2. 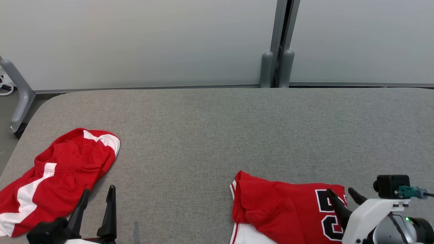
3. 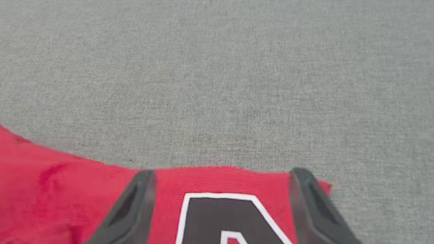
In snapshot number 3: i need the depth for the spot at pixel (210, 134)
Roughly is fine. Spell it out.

twenty-one centimetres

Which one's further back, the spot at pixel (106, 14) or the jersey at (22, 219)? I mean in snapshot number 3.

the spot at pixel (106, 14)

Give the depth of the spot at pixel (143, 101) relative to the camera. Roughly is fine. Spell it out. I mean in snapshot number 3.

twenty-four centimetres

